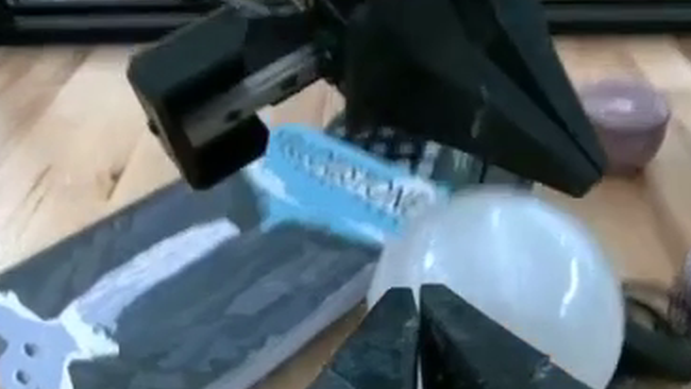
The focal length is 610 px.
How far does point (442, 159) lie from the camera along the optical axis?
361mm

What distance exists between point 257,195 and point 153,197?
66 millimetres

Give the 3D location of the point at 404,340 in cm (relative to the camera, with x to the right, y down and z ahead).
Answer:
(0.8, 2.0, 8.2)

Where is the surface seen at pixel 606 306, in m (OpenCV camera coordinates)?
(0.056, 0.024, 0.129)

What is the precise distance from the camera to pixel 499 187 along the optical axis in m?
0.321

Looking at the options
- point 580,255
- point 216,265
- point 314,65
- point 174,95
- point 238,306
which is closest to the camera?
point 580,255

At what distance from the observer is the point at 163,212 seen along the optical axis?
1.150ft

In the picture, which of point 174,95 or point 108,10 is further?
point 108,10

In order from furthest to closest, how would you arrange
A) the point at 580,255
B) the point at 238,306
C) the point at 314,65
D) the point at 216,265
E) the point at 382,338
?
the point at 216,265, the point at 238,306, the point at 314,65, the point at 580,255, the point at 382,338

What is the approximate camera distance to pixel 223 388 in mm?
252

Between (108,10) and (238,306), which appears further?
(108,10)

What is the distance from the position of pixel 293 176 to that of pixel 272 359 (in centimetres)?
12.3

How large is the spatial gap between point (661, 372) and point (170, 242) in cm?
24.3

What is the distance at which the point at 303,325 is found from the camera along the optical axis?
268 millimetres

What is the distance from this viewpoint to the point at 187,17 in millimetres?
567

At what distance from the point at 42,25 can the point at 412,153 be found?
1.310ft

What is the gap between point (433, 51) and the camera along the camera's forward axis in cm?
17.0

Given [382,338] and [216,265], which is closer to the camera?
[382,338]

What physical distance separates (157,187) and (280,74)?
0.237 meters

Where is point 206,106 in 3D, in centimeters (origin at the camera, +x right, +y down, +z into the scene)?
(-3.8, -2.4, 17.2)

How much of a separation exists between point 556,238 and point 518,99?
52mm

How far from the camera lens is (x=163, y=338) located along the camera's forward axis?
10.74 inches

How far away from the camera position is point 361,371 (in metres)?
0.072
